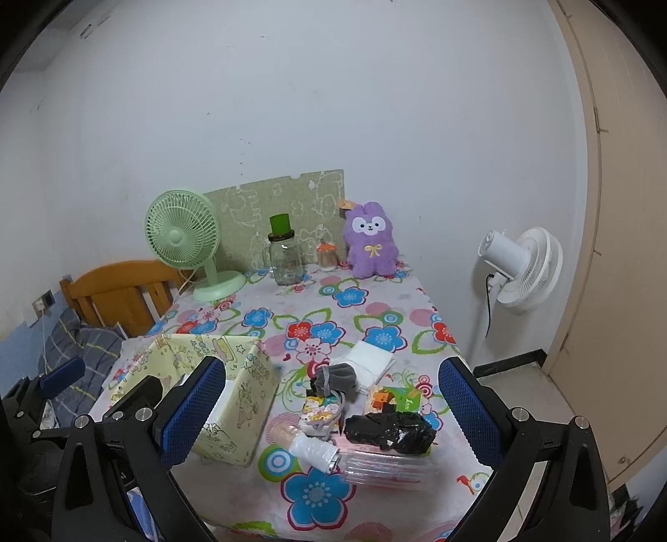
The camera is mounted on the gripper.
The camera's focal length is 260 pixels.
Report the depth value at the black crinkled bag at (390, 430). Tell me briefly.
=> Roughly 24.4 centimetres from the viewpoint.
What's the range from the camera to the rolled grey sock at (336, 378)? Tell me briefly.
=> 30.7 centimetres or so.
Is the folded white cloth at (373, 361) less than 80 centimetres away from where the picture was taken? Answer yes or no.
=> yes
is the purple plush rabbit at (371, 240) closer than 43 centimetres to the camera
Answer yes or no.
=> no
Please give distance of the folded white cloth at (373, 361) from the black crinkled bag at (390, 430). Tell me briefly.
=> approx 13.8 centimetres
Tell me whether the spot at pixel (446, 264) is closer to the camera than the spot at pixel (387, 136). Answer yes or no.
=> no
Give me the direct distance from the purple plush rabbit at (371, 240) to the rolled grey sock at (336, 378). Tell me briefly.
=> Approximately 43.7 centimetres.
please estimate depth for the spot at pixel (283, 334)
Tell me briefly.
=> Looks like 50.0 centimetres.
